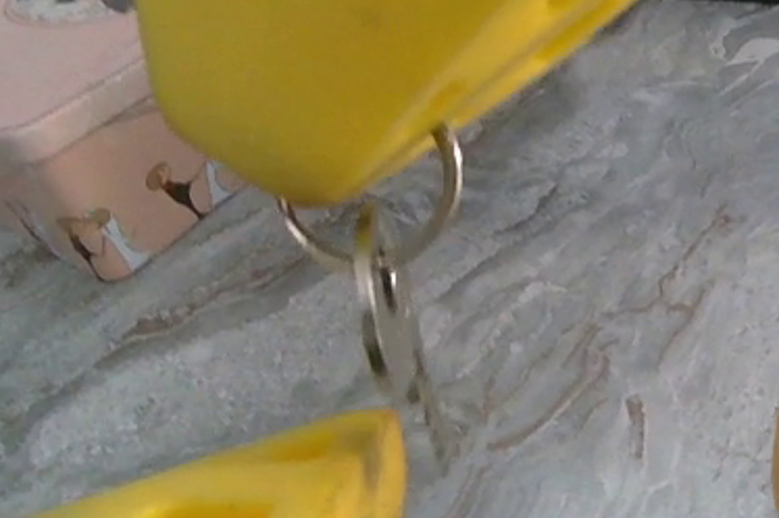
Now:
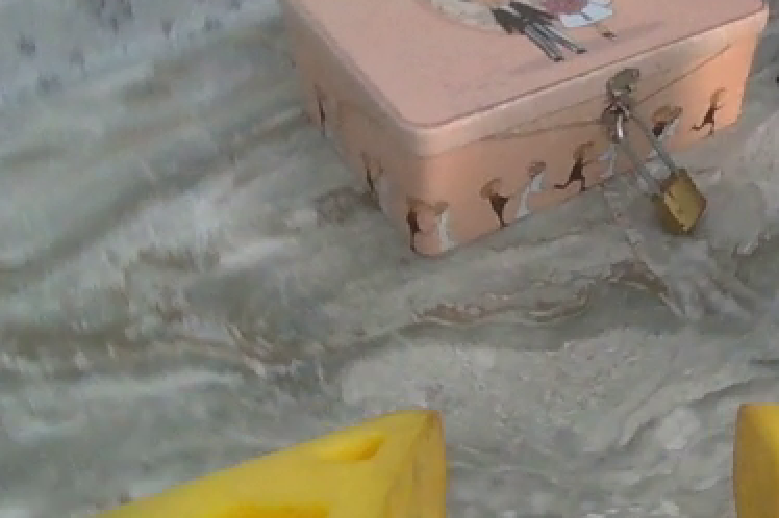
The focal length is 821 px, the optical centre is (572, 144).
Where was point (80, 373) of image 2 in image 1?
out of view
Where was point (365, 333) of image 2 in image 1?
[54, 386]
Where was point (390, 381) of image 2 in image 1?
[90, 421]
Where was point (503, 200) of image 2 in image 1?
[183, 187]
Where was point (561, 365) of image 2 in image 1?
[288, 321]
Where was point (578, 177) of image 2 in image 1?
hidden
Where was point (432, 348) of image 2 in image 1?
[136, 367]
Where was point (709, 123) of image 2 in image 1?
hidden
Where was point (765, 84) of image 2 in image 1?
out of view
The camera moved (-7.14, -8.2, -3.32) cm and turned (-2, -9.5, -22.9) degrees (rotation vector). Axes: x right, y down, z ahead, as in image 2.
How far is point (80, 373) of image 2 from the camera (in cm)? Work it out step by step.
Match in image 1: out of view, so can't triangulate
Depth ≈ 35.6 cm
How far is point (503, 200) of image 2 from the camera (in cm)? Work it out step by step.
Match in image 1: (183, 187)
Lens distortion: small
Without the rotation = (183, 187) rotated by (2, 9.5, 22.9) degrees = (353, 37)
Disparity in y = 37 − 200 = -163 px
Pixels from centre = 37 − 144 = -107 px
Depth = (focal length × move down − pixels from centre × move ahead) ÷ disparity = (821 × (-8.2) − (-107) × (-3.32)) ÷ (-163) = (-6732.2 − 355.24) ÷ (-163) = -7087.44 ÷ (-163) = 43.5 cm
